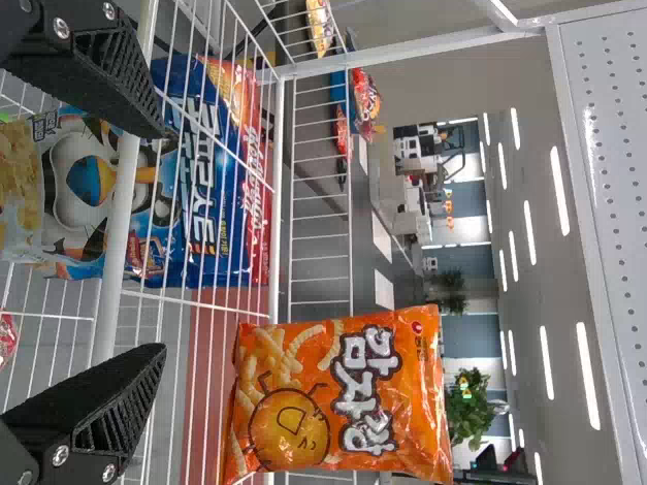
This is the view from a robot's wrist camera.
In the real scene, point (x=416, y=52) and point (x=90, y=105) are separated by 0.48m, point to point.
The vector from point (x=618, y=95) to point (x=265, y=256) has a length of 0.44m.
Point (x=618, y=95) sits 0.43m from the camera.
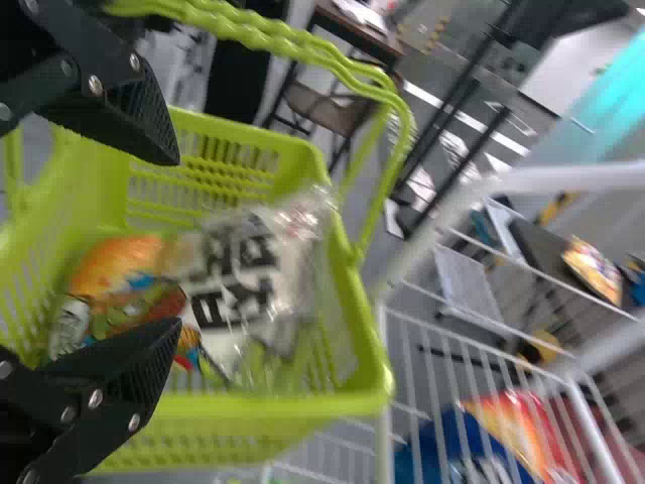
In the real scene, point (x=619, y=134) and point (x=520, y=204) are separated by 0.67m, point to point.
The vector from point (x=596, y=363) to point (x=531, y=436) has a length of 0.12m.
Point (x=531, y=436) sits 0.38m from the camera.
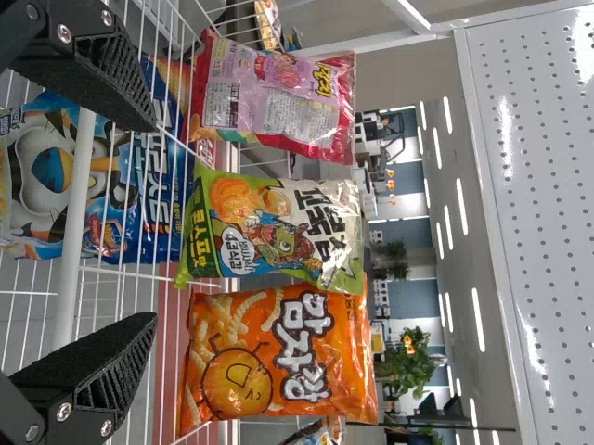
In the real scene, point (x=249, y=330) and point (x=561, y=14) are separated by 0.56m, point to point.
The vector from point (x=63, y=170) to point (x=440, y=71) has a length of 2.06m.
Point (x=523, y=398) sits 0.37m from the camera.
